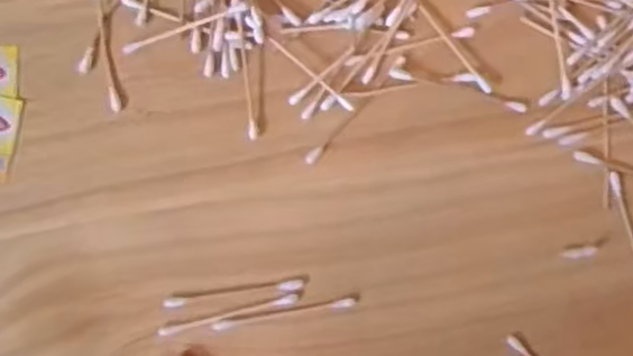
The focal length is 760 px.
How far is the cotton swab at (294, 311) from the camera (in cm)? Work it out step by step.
Edges: (210, 327), (360, 299)
Physical span ≈ 7.8 cm
Span in pixels = √((360 − 210)² + (327 − 299)²) = 153 px
Distance = focal length × physical span ÷ span in pixels = 760 × 7.8 ÷ 153 = 38.7 cm
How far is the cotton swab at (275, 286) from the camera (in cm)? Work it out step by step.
Edges: (162, 302), (308, 281)
Physical span ≈ 7.5 cm
Span in pixels = √((308 − 162)² + (302 − 281)²) = 148 px
Distance = focal length × physical span ÷ span in pixels = 760 × 7.5 ÷ 148 = 38.5 cm
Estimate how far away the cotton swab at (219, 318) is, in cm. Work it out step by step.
Edges: (156, 333), (300, 297)
Physical span ≈ 7.5 cm
Span in pixels = √((300 − 156)² + (333 − 297)²) = 148 px
Distance = focal length × physical span ÷ span in pixels = 760 × 7.5 ÷ 148 = 38.5 cm
